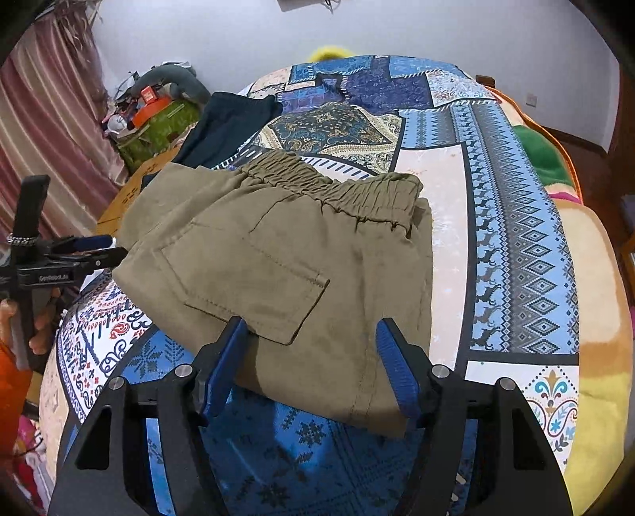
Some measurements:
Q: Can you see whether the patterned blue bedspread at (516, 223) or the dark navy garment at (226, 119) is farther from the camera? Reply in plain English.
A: Of the patterned blue bedspread at (516, 223) and the dark navy garment at (226, 119), the one sitting further away is the dark navy garment.
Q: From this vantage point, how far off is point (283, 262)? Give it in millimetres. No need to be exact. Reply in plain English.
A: Point (283, 262) lies at roughly 151 millimeters from the camera.
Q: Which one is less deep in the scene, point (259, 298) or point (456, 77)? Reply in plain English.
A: Of point (259, 298) and point (456, 77), the lower depth value goes to point (259, 298).
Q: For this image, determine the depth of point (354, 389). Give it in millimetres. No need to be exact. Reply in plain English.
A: The distance from the camera to point (354, 389) comes out to 104 millimeters.
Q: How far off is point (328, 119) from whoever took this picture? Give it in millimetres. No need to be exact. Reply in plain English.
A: Point (328, 119) appears at a camera distance of 320 millimeters.
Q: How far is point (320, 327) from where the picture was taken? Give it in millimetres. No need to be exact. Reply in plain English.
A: Point (320, 327) is at a depth of 126 millimeters.
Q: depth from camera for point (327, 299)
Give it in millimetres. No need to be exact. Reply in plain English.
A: The z-distance from the camera to point (327, 299) is 136 millimeters.
